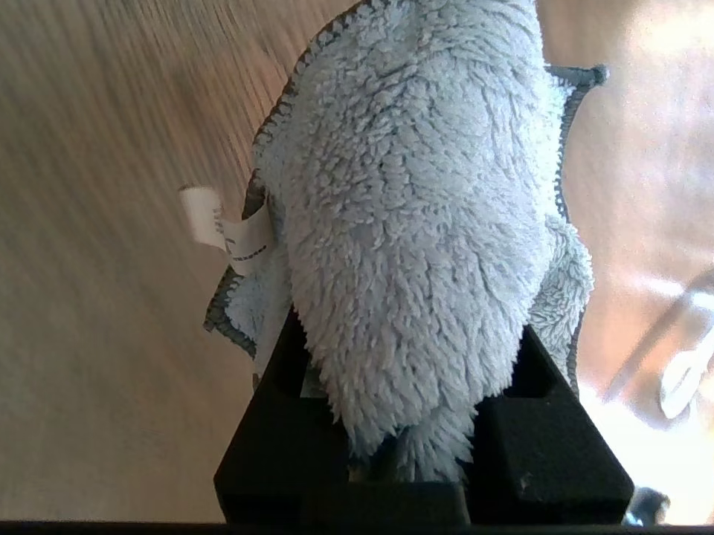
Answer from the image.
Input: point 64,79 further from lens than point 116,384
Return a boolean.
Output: false
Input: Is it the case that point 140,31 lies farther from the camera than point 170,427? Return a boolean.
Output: false
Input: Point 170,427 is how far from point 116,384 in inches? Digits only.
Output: 1.7
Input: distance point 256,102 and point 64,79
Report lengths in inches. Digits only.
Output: 3.1
